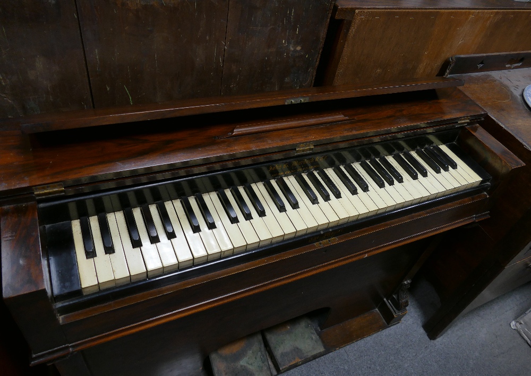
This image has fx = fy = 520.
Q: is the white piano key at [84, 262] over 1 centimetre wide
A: Yep.
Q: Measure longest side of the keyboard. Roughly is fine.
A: 76 centimetres.
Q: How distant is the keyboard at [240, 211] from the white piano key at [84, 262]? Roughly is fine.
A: 28 centimetres.
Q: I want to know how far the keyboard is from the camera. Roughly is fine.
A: 93 centimetres.
